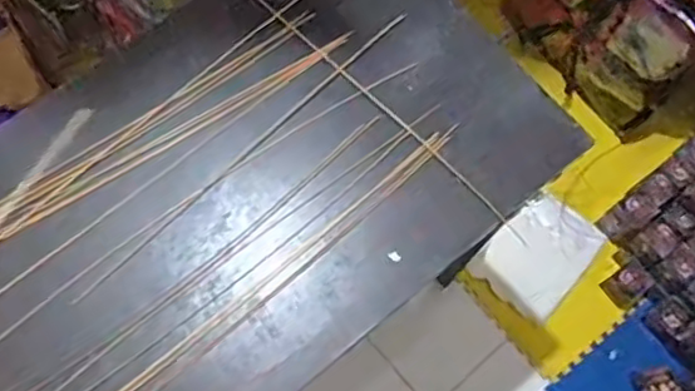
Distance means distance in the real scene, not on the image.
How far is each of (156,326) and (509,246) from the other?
3.091 ft

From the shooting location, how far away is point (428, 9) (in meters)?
0.789

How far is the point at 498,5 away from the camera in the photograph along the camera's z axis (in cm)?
164.6

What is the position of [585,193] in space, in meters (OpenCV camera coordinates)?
(0.476, -0.004, 1.469)

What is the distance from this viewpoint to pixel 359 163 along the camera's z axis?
0.755 meters

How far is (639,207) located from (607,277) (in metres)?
0.151

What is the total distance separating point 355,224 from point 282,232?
73 mm

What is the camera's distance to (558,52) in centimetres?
156.4

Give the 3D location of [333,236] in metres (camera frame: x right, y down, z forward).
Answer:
(-0.014, 0.040, 0.726)

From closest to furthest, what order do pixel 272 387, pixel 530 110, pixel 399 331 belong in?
pixel 272 387 → pixel 530 110 → pixel 399 331

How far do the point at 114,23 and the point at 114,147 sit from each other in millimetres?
499

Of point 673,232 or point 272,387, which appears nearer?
point 272,387

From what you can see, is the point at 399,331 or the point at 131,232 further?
the point at 399,331

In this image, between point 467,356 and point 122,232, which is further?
point 467,356

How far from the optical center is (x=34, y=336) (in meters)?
0.678

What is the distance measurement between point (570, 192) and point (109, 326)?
105.1cm

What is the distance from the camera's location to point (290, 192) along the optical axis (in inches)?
29.29

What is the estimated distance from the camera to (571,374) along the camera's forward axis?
141.5 cm

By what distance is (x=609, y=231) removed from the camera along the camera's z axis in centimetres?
145.1

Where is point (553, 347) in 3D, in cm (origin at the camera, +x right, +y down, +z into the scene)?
(40.2, 29.7, 143.1)

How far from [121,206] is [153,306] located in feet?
0.338

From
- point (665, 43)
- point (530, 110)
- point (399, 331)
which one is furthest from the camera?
point (399, 331)

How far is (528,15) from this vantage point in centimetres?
156.5
